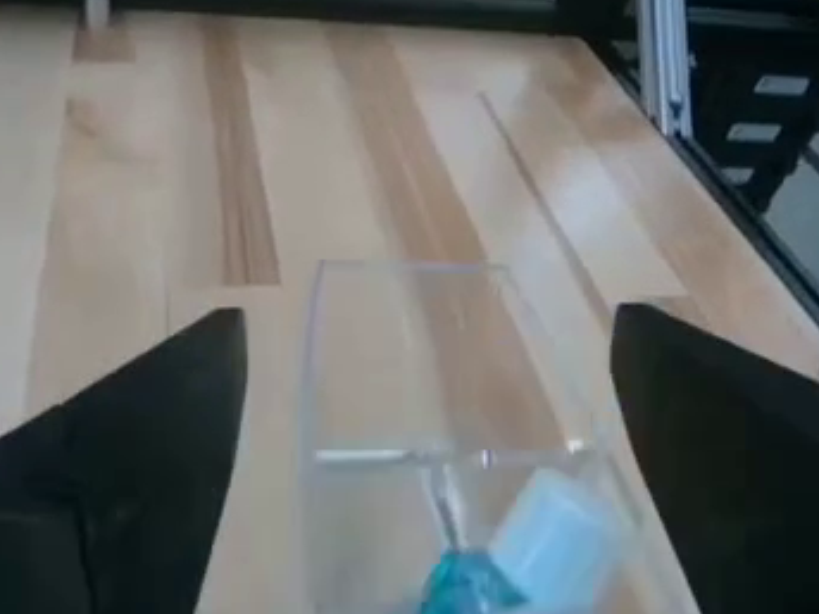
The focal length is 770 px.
Q1. i need the depth for the white cap near (558, 541)
(in meters) Roughly is fine. Reply in plain English.
A1. The picture puts the white cap near (558, 541) at a depth of 0.16 m.

Q2. Looking at the image, how far left or right of the fingertips is the white cap near (558, 541)? (in meters) Roughly is fine. Reply in plain English.
A2. To be in line with the white cap near (558, 541), the fingertips should slide 0.03 m right.

Q3. Quick one: in the hand's frame, is the white cap near (558, 541) up or down from the tool line, and how far? (in meters) Roughly is fine. Reply in plain English.
A3. In the gripper's own frame, the white cap near (558, 541)'s up/down displacement from the approach line is 0.07 m down.

